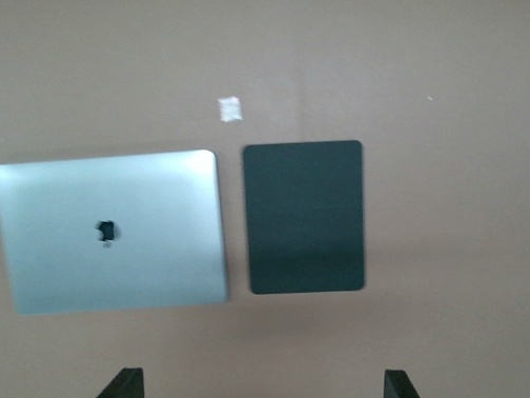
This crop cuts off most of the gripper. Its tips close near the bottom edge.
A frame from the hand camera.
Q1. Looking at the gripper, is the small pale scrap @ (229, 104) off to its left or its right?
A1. Left

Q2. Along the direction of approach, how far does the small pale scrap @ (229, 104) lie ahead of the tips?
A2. 15.5 in

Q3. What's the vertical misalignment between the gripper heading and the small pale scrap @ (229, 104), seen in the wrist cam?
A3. Up 7.4 in

